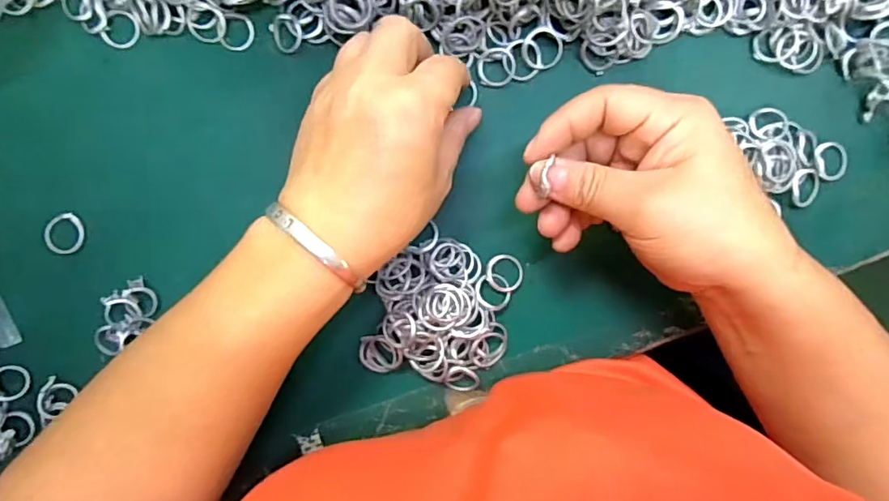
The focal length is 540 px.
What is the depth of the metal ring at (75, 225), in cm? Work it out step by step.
Edge pixels: (42, 233), (86, 233)
Actual span ≈ 2.4 cm
Span in the image = 86 − 42 = 44 px
Depth = focal length × actual span ÷ span in the image = 540 × 2.4 ÷ 44 = 29.5 cm
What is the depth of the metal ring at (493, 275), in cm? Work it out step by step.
Edge pixels: (504, 254), (504, 292)
Actual span ≈ 2.2 cm
Span in the image = 292 − 254 = 38 px
Depth = focal length × actual span ÷ span in the image = 540 × 2.2 ÷ 38 = 31.3 cm
